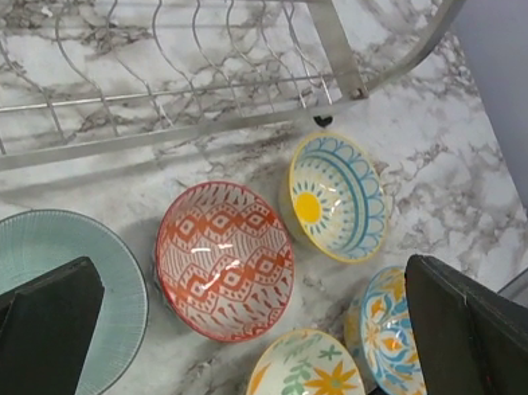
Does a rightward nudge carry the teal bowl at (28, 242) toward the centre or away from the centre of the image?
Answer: toward the centre
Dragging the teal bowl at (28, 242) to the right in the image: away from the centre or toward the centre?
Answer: toward the centre
